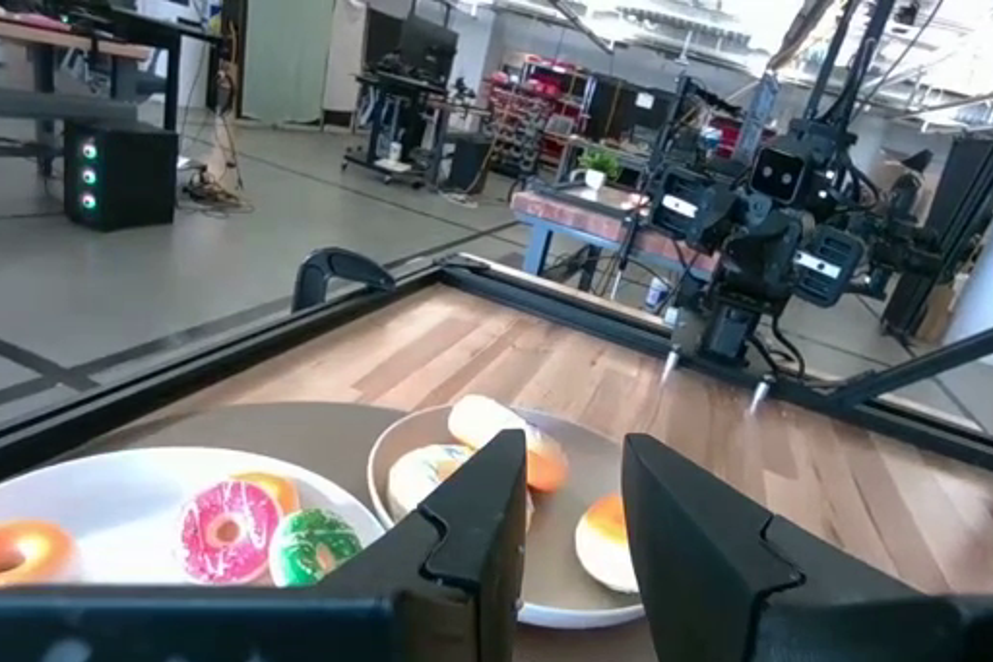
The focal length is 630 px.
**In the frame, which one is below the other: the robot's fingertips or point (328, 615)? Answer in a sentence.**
Point (328, 615) appears below the robot's fingertips in the frame.

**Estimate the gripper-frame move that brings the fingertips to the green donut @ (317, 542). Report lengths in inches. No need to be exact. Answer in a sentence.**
Using the gripper's own axes, the move from the fingertips to the green donut @ (317, 542) is 4 in to the left, 5 in down and 5 in forward.

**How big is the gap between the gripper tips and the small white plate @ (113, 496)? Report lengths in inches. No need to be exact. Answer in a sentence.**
From the fingertips, the distance to the small white plate @ (113, 496) comes to 12 in.

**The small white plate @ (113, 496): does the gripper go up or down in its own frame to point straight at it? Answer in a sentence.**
In the gripper's own frame, pointing straight at the small white plate @ (113, 496) requires the gripper to move down.

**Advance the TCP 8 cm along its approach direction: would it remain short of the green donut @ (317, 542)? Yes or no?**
Yes.

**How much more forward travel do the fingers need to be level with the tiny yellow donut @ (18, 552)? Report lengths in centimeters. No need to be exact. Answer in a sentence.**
Projected onto the approach axis, the distance from the fingertips to the tiny yellow donut @ (18, 552) comes to 12 cm.

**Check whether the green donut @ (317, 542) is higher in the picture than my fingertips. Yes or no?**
No.

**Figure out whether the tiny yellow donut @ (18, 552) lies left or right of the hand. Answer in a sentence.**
In the photo, the tiny yellow donut @ (18, 552) is found to the left of the gripper.

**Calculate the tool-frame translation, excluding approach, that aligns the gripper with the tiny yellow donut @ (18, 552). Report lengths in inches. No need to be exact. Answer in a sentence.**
The sideways and vertical offset from the gripper's axis to the tiny yellow donut @ (18, 552) is 9 in to the left and 4 in down.

